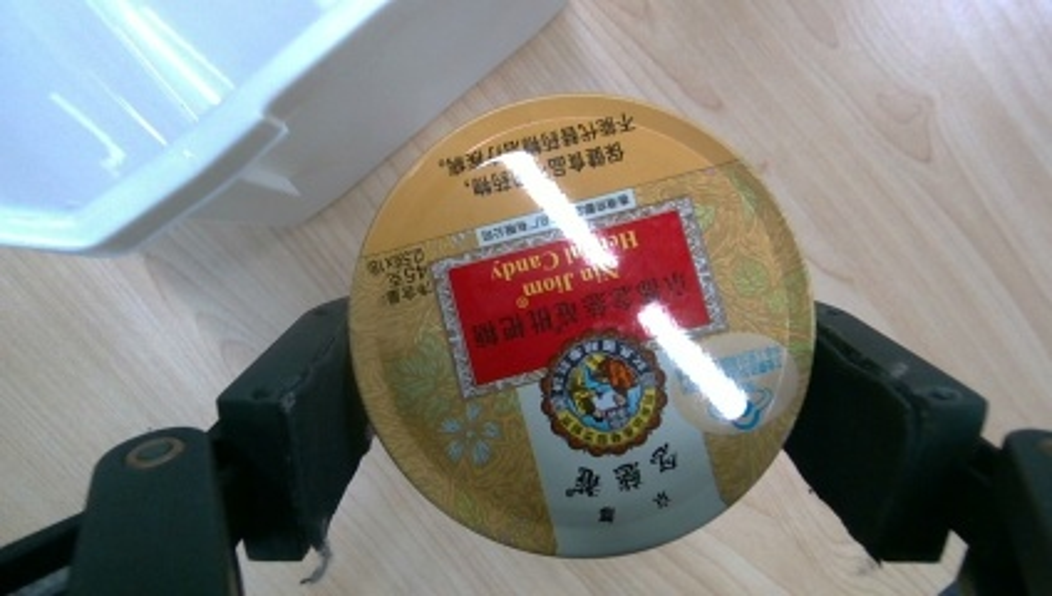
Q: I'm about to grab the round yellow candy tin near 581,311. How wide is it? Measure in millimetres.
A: Probably around 63mm.
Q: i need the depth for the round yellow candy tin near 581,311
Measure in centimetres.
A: The camera is 7.3cm from the round yellow candy tin near 581,311.
